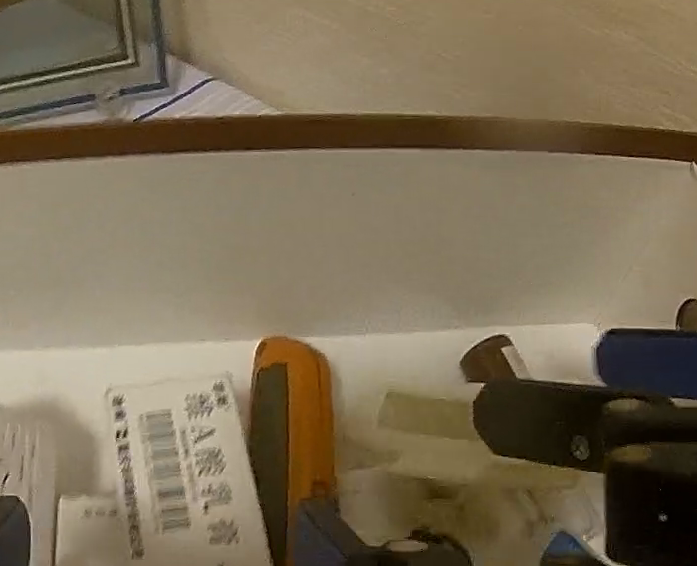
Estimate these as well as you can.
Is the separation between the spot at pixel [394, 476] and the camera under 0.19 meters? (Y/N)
N
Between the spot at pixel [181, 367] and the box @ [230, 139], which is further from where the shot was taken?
spot at pixel [181, 367]
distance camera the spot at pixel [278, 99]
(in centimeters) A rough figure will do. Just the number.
40
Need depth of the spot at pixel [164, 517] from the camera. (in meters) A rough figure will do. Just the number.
0.19
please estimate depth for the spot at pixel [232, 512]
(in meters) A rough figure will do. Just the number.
0.19
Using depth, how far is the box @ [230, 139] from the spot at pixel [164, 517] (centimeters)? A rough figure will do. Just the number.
11
